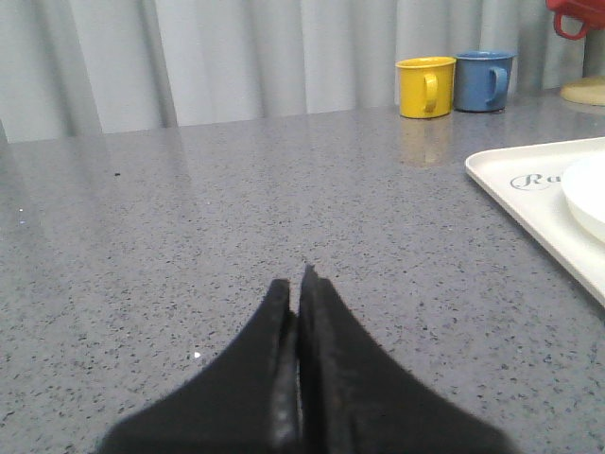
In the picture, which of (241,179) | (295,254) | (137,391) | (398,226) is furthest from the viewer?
(241,179)

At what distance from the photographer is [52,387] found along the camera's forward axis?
0.22 meters

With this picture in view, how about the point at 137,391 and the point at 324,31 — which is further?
the point at 324,31

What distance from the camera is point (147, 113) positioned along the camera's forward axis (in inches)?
27.71

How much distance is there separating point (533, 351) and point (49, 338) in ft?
0.81

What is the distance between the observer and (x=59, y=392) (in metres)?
0.22

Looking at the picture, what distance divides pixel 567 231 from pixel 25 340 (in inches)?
13.10

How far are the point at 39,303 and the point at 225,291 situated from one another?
0.387 feet

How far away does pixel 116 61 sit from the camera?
0.67 meters

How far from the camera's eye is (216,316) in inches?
10.23

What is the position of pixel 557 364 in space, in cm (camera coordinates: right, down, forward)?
(11.1, 6.9, 20.4)

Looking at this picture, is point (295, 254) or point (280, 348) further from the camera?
point (295, 254)

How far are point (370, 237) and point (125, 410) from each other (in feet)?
0.61

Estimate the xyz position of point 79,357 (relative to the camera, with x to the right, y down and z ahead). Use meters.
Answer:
(-0.114, 0.078, 0.239)

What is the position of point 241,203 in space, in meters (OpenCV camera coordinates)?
(-0.054, -0.002, 0.407)

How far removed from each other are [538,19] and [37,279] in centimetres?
70.2

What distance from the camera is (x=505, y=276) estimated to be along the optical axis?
0.27 meters

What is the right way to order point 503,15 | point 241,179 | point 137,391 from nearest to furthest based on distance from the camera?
1. point 137,391
2. point 241,179
3. point 503,15

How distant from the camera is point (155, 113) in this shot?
70.6 cm

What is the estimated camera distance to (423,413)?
0.206 ft

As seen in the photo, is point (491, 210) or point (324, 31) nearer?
point (491, 210)

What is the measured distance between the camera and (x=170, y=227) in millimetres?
376

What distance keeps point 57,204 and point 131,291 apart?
21.1cm
